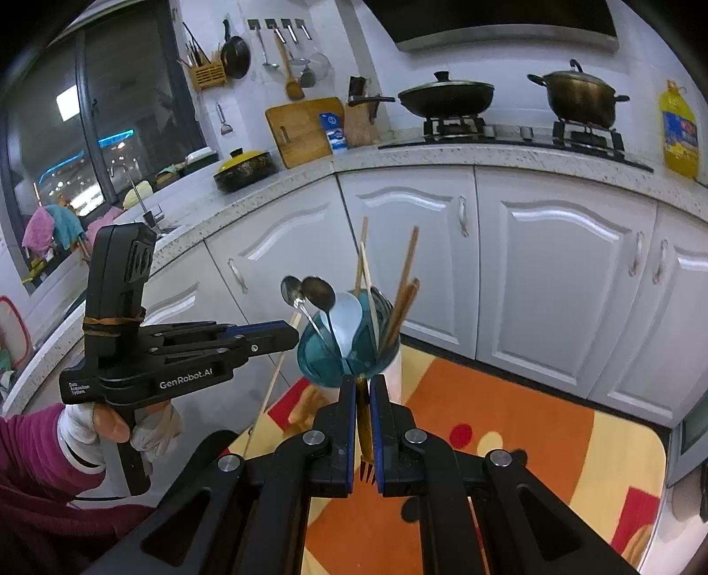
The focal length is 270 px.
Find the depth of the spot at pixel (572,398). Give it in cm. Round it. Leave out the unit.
67
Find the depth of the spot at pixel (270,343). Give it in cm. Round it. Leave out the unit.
19
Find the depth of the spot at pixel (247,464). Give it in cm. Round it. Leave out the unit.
7
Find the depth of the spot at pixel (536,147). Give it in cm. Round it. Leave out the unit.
39
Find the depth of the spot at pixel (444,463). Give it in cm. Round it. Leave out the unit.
7
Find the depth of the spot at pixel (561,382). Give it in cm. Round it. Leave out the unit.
67
